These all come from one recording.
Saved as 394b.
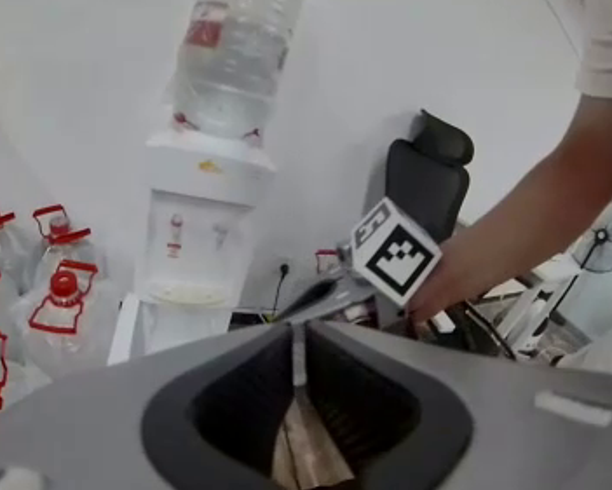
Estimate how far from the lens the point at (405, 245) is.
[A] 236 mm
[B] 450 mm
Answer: A
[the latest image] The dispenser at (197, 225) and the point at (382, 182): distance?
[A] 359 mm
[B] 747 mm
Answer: B
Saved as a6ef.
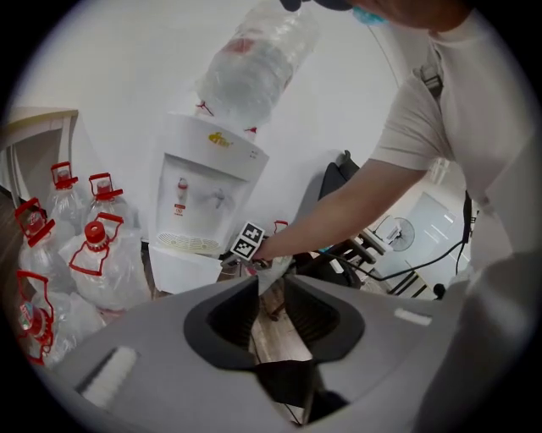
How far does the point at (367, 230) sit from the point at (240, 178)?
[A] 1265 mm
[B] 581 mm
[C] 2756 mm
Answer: A
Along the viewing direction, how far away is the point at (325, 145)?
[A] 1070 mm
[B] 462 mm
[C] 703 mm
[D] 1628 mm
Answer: C
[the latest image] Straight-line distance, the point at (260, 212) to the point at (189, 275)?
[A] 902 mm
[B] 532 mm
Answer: B
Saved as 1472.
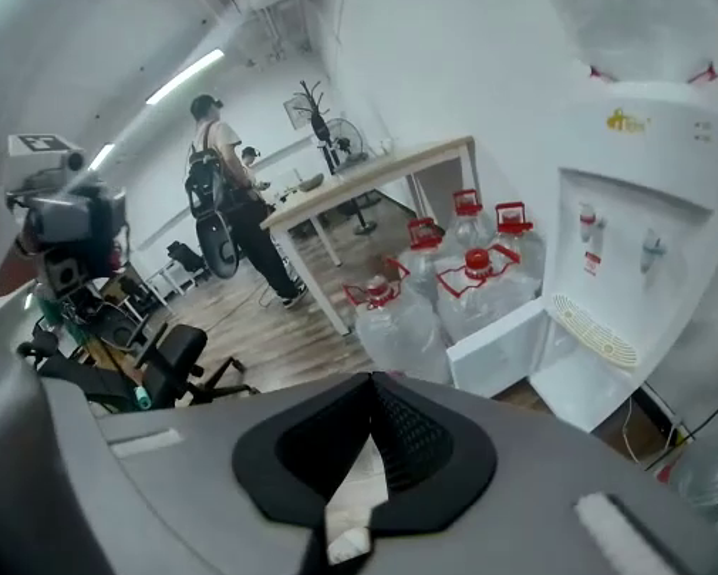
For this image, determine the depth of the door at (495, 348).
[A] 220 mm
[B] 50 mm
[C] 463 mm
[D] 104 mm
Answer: C
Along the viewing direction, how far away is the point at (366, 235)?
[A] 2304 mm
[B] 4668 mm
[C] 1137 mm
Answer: A
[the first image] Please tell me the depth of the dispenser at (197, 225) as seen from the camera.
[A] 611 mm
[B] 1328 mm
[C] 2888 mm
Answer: A
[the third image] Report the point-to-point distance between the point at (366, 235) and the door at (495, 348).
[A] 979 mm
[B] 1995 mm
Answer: B
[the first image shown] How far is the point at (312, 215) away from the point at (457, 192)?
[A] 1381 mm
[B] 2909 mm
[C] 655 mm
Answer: C
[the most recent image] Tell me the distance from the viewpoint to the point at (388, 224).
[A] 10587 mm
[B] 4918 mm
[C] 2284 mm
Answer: C
